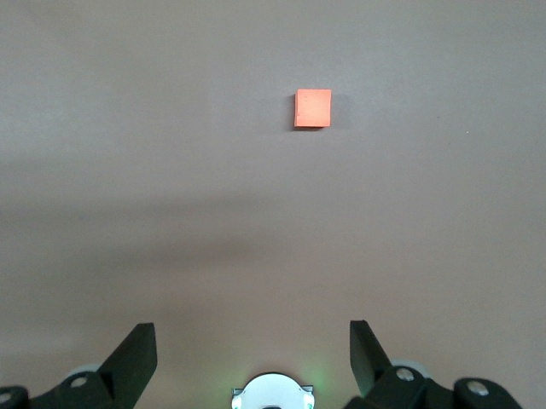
Pixel 174,213 and the orange block near 313,108 are 35 cm apart.
Pixel 66,21 and pixel 119,371 are 71 cm apart.
Pixel 466,166 and pixel 396,90 are 21 cm apart.
Pixel 261,151 and pixel 405,382 are 58 cm apart.
The estimated depth of pixel 396,90 from the camera is 63 cm.
The camera sees pixel 119,371 at a depth of 12 cm.
Along the camera's viewing axis, the orange block near 313,108 is 59 cm out.
Pixel 466,166 sits 66 cm from the camera.
